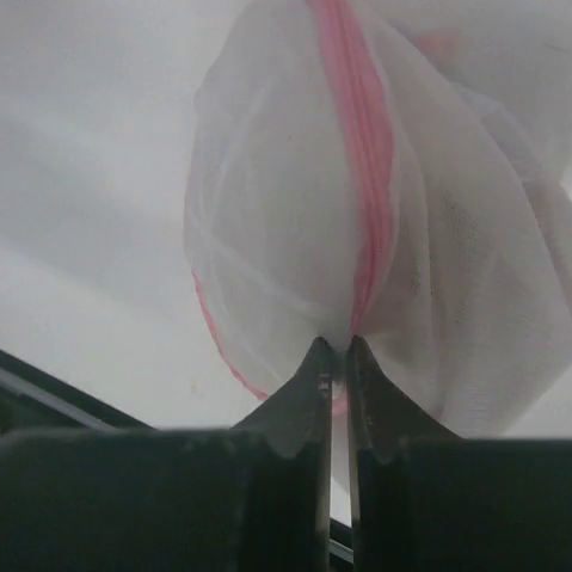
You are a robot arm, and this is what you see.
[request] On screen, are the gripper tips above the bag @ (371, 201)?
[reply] No
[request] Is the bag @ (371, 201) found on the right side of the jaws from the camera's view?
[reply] Yes
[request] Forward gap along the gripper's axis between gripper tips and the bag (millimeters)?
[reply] 71 mm
